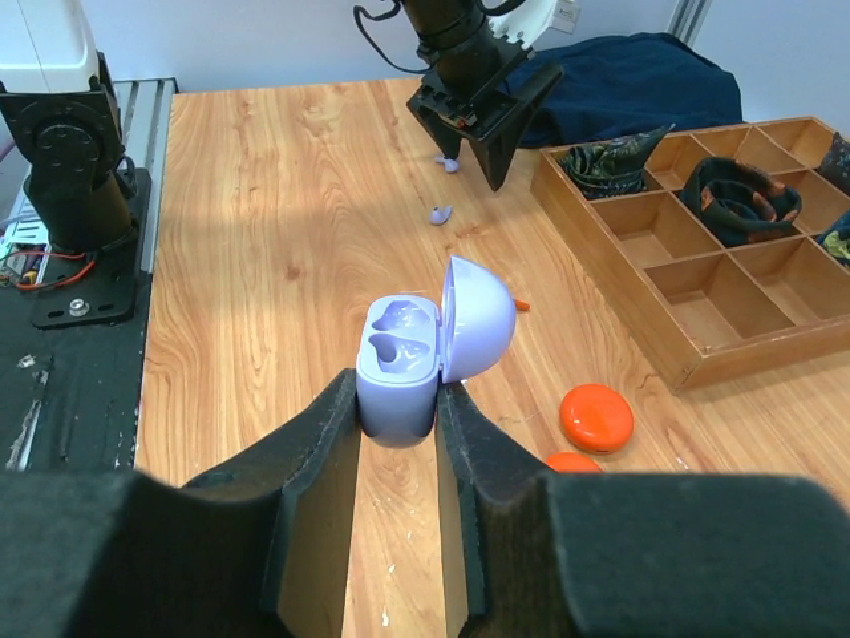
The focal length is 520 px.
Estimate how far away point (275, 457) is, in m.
0.084
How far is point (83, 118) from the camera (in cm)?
34.8
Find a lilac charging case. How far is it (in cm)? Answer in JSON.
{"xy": [417, 346], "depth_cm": 13.4}
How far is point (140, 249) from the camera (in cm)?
44.5
